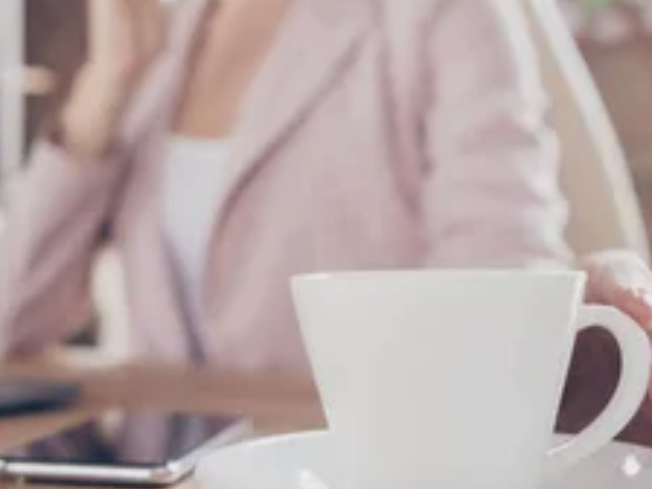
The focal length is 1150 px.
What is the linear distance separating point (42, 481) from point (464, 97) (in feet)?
2.67

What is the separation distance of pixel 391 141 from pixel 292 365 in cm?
28

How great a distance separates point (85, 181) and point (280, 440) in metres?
0.87

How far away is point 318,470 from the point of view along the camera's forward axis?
0.51 m

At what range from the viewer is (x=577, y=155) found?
4.54 ft

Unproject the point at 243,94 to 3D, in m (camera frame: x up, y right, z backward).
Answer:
(0.19, -0.10, -1.45)

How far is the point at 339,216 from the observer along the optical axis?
133 centimetres

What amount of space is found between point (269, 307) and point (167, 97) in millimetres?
314

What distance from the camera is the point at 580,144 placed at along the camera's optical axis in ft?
4.53

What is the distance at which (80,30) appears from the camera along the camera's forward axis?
3.99 meters

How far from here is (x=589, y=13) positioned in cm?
297

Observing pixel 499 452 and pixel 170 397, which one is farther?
pixel 170 397

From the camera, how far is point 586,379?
57 centimetres

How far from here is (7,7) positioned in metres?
3.72

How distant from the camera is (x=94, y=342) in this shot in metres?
3.57

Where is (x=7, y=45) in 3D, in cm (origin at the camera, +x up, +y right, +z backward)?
(66, -106, -372)

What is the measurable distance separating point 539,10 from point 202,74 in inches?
16.9

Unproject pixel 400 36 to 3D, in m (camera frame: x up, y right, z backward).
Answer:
(0.24, 0.08, -1.31)

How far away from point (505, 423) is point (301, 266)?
90 centimetres
